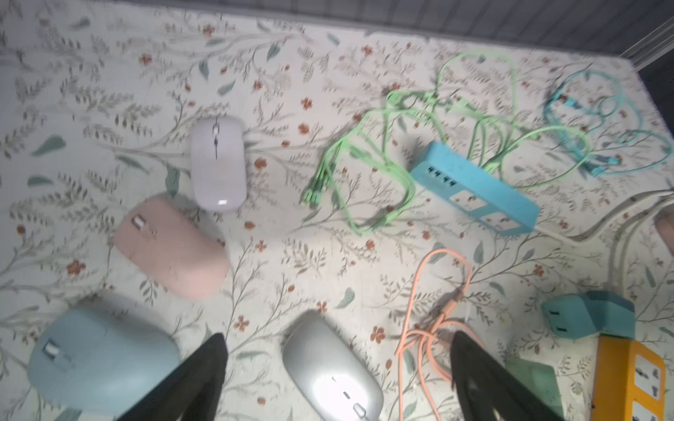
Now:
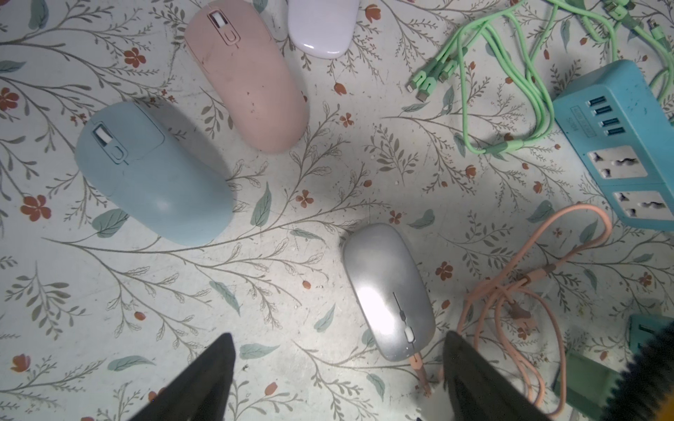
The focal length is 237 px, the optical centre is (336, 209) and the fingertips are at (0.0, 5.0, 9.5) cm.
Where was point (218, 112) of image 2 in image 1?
[153, 282]
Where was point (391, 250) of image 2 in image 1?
[323, 340]
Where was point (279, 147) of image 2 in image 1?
[210, 290]
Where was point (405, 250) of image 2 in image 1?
[334, 336]
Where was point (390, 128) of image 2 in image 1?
[297, 238]
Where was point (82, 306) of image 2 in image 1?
out of view
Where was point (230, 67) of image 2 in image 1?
[153, 254]
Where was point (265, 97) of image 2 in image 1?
[186, 264]
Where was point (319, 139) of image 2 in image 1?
[242, 269]
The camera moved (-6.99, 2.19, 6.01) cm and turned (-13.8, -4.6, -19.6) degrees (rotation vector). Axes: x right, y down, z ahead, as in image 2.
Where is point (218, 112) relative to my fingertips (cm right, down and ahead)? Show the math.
Same point in image 1: (153, 282)
Lens distortion: small, but non-square pixels can throw off triangulation
Depth ≈ 19.4 cm
Right of the camera ≈ -9.8 cm
Down from the camera ≈ -7.5 cm
From the fingertips = (right, down, depth) − fingertips = (-9.8, -7.5, 19.4) − (0.0, 5.0, 9.5) = (-9.8, -12.5, 9.9) cm
Between the fingers? no
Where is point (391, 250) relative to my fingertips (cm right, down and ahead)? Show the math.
Same point in image 1: (323, 340)
Lens distortion: small
With the camera's turn undone = (323, 340) rotated by (13.8, 4.6, 19.6) degrees = (312, 266)
Disparity in x = 312 − 391 = -79 px
Pixels from centre = 312 − 336 = -24 px
Depth = (focal length × move right − pixels from centre × move ahead) / disparity = (237 × (-6.99) − (-24) × 6.01) / (-79) = (-1656.63 − (-144.24)) / (-79) = -1512.39 / (-79) = 19.1 cm
Right of the camera ≈ 4.4 cm
Down from the camera ≈ 3.1 cm
From the fingertips = (right, down, depth) − fingertips = (4.4, 3.1, 19.1) − (0.0, 5.0, 9.5) = (4.4, -1.9, 9.6) cm
Between the fingers? no
